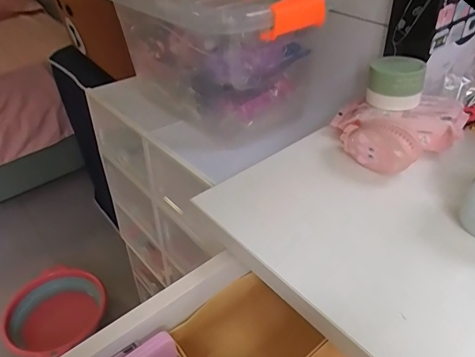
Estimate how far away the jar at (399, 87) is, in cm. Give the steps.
Endpoints: (367, 83), (424, 82)
True size ≈ 7.1 cm
Size in the image = √((424 - 367)² + (83 - 82)²) = 57 px
Focal length ≈ 410 px
Depth = focal length × true size / size in the image = 410 × 7.1 / 57 = 51.1 cm
